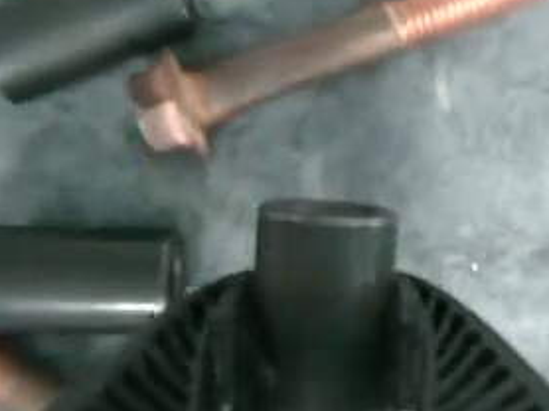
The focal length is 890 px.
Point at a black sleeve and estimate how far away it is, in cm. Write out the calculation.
Position in the image: (320, 249)
Opposite edges: (235, 342), (398, 354)
Size in pixels = sqrt((398 - 235)**2 + (354 - 342)**2) = 163 px
Real size ~ 2.3 cm
Distance = focal length * real size / size in pixels = 890 * 2.3 / 163 = 12.6 cm
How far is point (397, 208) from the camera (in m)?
0.15
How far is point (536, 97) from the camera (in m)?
0.15
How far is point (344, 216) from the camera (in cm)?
11.6
